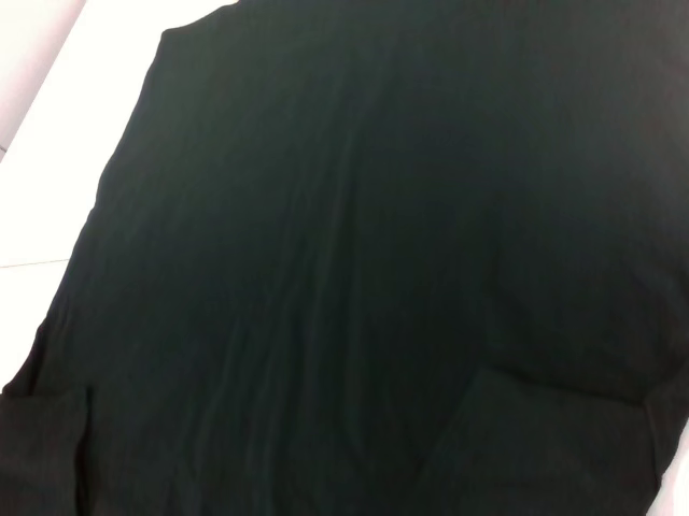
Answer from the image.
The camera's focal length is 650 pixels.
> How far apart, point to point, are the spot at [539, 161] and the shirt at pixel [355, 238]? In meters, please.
0.122
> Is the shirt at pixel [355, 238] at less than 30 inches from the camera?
Yep
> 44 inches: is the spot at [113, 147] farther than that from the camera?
Nope
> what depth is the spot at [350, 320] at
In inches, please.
15.3
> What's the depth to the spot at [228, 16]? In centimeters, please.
65.8
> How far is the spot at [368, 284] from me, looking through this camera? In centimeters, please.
39.4
